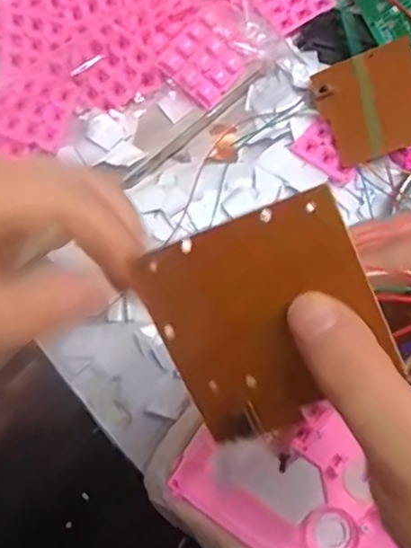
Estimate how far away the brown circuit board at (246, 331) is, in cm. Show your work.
Opposite edges: (172, 361), (368, 279)
Actual size ≈ 6.7 cm
Apparent size = √((368 − 172)² + (361 − 279)²) = 212 px
Focal length ≈ 590 px
Distance from the camera = focal length × actual size / apparent size = 590 × 6.7 / 212 = 18.6 cm
